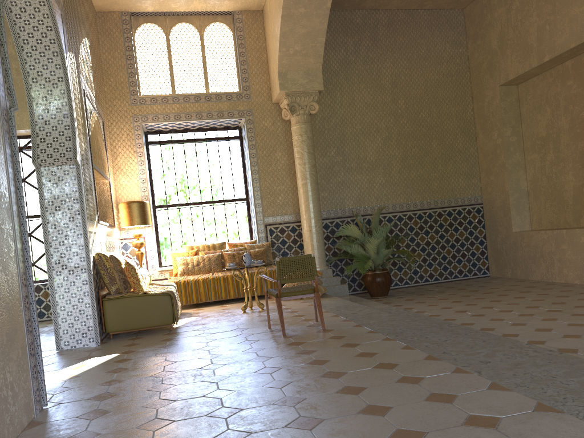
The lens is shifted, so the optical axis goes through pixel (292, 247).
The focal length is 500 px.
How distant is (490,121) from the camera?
14947 millimetres

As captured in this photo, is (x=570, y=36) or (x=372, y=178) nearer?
(x=570, y=36)

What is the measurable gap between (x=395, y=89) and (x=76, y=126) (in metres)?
9.71

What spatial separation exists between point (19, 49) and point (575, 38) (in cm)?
1151

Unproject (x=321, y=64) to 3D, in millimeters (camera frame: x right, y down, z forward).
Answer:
(795, -4846, 13410)

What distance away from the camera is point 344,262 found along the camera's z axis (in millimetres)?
14789

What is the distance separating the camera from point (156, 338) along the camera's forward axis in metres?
8.74

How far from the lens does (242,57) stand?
46.5 ft

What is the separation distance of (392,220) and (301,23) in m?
6.08

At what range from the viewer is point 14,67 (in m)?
13.0

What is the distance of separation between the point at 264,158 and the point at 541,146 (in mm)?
7631

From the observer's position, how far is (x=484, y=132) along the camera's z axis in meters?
15.3

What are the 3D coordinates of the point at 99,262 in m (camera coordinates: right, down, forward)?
(-3.51, 0.27, 9.22)

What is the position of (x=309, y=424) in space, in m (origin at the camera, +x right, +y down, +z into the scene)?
(0.14, 1.41, 4.01)

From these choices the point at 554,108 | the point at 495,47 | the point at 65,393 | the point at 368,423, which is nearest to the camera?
the point at 368,423

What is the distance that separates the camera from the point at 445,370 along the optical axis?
506 centimetres

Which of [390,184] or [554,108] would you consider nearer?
[554,108]

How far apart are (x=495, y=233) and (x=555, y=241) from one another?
2.51 meters

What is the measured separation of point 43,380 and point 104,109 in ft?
30.6

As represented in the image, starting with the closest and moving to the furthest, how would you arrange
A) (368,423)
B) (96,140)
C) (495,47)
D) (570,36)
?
(368,423) → (96,140) → (570,36) → (495,47)

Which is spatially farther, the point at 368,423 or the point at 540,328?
the point at 540,328

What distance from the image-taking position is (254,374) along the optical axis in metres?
5.68

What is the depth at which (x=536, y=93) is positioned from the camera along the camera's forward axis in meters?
13.8
